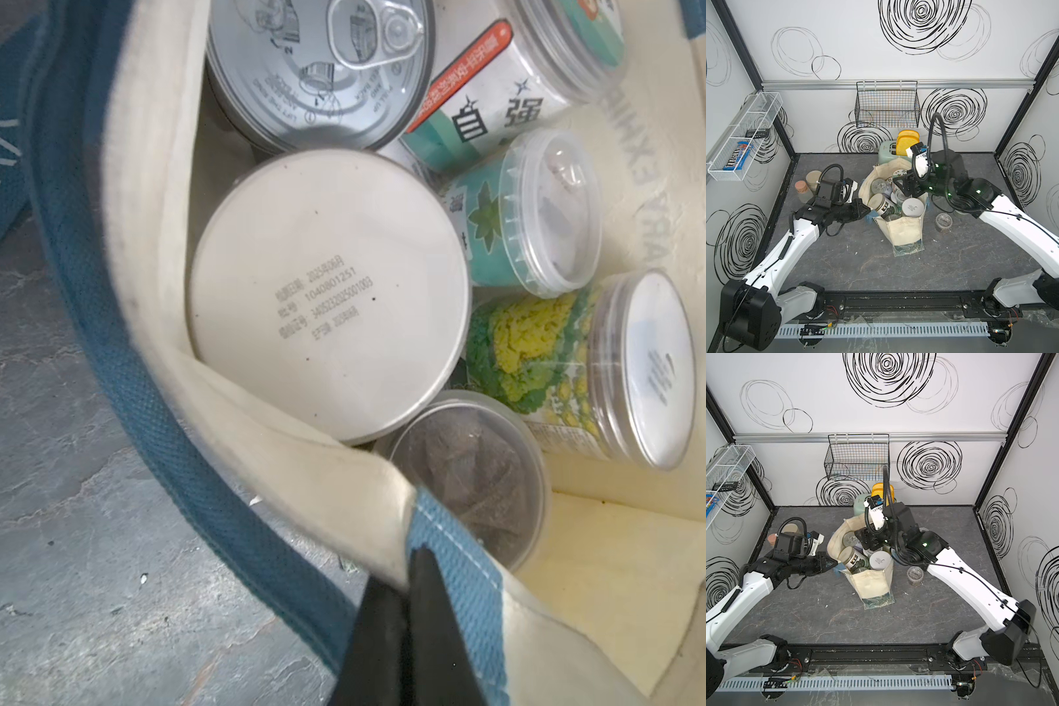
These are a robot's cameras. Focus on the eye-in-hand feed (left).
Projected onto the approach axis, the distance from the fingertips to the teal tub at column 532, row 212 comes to 11.7 centimeters.
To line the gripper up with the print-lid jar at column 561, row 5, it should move 5.6 centimeters right and 10.9 centimeters up.
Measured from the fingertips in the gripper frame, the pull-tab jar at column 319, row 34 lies 2.5 centimeters left, 9.9 centimeters up and 9.8 centimeters forward.
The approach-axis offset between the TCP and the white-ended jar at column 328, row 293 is 5.4 centimeters.
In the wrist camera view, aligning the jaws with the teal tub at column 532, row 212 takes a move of 5.4 centimeters right and 4.2 centimeters up.
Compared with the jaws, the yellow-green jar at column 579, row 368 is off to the right.
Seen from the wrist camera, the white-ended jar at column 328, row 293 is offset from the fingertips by 2.1 centimeters left.
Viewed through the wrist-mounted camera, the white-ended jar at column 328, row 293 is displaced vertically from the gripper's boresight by 3.6 centimeters up.
